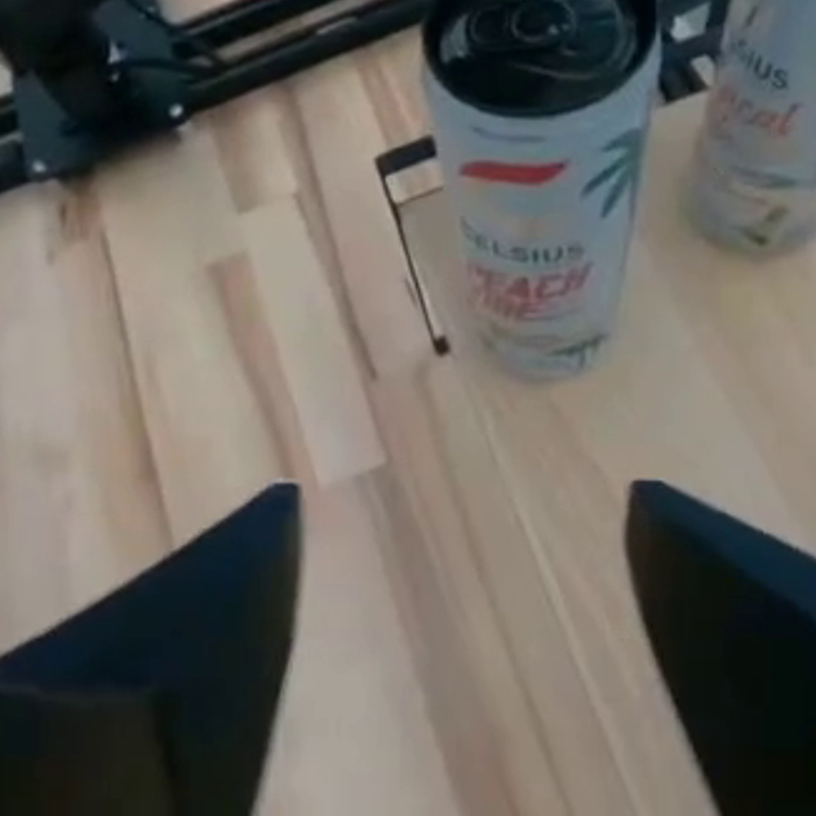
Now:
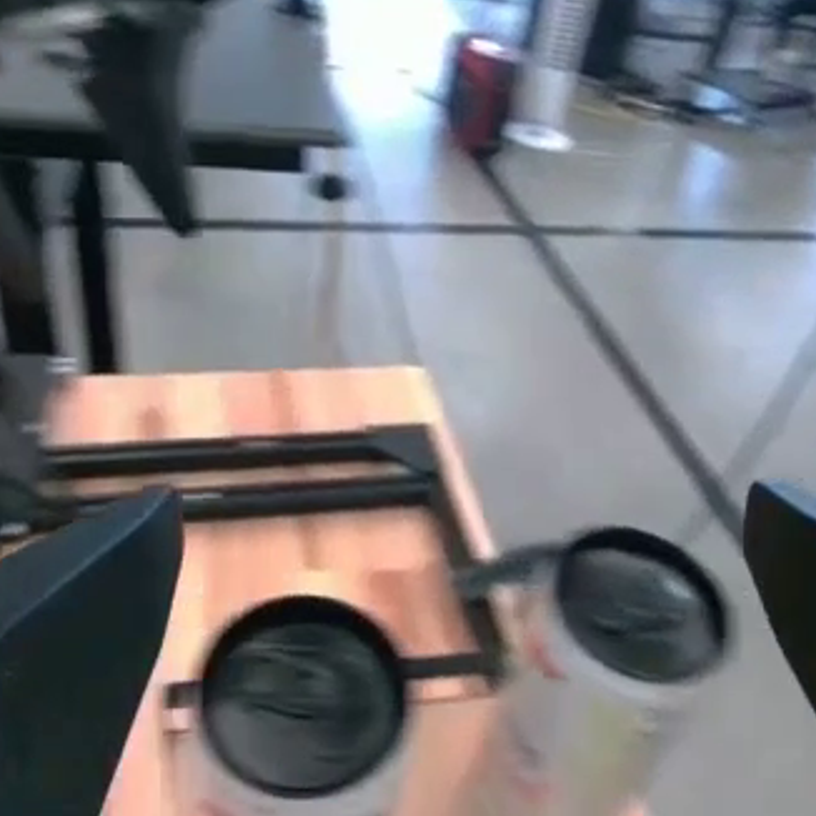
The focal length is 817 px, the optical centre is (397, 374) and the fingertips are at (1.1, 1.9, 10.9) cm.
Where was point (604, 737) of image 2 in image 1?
out of view
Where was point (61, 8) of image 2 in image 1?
out of view
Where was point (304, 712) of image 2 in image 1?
[541, 45]
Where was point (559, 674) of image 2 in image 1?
out of view
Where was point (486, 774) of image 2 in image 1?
[722, 129]
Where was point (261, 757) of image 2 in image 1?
[505, 91]
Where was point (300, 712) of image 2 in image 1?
[537, 46]
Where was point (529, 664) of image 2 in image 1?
out of view
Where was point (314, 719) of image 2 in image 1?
[553, 50]
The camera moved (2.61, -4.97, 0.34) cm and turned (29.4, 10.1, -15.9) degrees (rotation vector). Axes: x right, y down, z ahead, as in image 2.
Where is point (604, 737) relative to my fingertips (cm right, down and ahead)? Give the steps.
Match in image 1: out of view, so can't triangulate
Depth by eye ≈ 23.3 cm
Right of the camera = (x − centre x) × depth / focal length = (604 − 397) × 23.3 / 817 = 5.9 cm
Down from the camera = (y − centre y) × depth / focal length = (737 − 374) × 23.3 / 817 = 10.4 cm
From the fingertips = (right, down, depth) − fingertips = (5.9, 10.4, 23.3) − (1.1, 1.9, 10.9) = (4.8, 8.5, 12.4) cm
Is that point where the fingertips would close? no
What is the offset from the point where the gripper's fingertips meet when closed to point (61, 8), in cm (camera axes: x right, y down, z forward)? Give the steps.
Match in image 1: out of view, so can't triangulate
Depth by eye ≈ 26.9 cm
Right of the camera ≈ -11.2 cm
Down from the camera ≈ -12.2 cm
From the fingertips = (right, down, depth) − fingertips = (-11.2, -12.2, 26.9) − (1.1, 1.9, 10.9) = (-12.3, -14.1, 16.0) cm
Is that point where the fingertips would close? no
